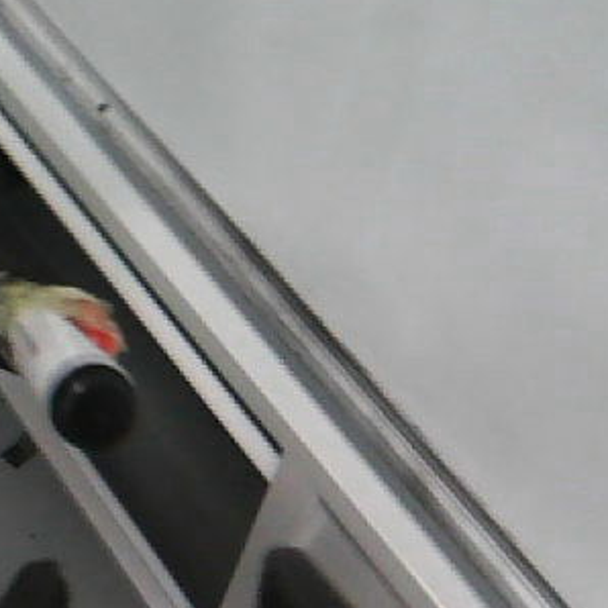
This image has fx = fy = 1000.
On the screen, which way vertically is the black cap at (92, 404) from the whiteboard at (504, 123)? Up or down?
down

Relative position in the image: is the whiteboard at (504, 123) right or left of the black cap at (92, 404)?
right

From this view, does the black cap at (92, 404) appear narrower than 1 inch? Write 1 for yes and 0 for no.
1

